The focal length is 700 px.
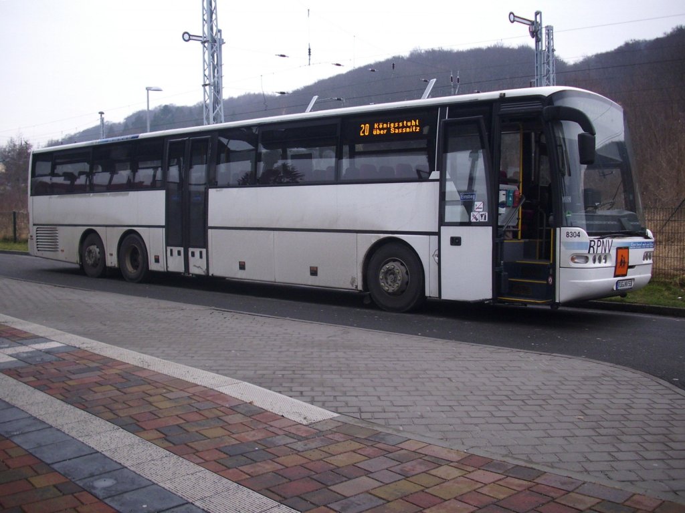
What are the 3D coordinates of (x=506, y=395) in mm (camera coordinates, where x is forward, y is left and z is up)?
(6066, -1425, -1210)

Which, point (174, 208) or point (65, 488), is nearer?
point (65, 488)

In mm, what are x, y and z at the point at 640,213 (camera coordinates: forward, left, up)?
(10898, -4644, 672)

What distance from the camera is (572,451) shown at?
4.70 m

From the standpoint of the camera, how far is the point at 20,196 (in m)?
47.8

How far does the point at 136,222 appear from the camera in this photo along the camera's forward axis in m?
16.6

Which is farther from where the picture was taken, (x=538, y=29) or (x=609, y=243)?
(x=538, y=29)

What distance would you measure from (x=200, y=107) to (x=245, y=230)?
5295 centimetres

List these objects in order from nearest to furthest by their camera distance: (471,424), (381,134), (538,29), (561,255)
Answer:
(471,424), (561,255), (381,134), (538,29)

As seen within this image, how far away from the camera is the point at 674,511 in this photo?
146 inches

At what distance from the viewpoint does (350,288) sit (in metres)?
12.3

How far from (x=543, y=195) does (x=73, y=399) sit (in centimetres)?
755

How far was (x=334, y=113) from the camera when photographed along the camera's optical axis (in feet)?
41.0

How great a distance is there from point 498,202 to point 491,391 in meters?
4.77

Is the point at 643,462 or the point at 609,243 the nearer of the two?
the point at 643,462

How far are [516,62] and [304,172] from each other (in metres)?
28.3

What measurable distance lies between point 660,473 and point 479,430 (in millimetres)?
1248

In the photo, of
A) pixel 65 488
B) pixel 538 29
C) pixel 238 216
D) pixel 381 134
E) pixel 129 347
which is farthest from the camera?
pixel 538 29

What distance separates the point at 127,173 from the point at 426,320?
9334 mm

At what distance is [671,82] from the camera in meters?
30.7

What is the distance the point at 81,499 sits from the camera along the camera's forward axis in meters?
3.79

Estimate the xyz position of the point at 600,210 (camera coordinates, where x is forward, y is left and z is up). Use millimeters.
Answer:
(10070, -3713, 669)

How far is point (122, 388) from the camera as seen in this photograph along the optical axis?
19.6ft
